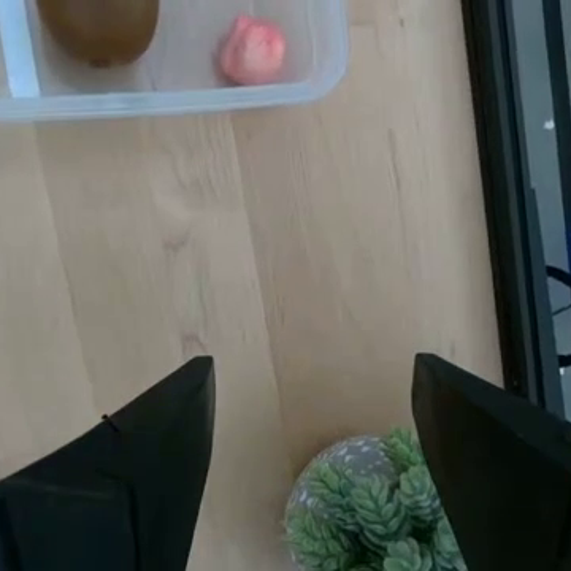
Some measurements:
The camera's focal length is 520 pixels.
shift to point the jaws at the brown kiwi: 73mm to the left, then 80mm up.
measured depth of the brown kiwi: 199mm.
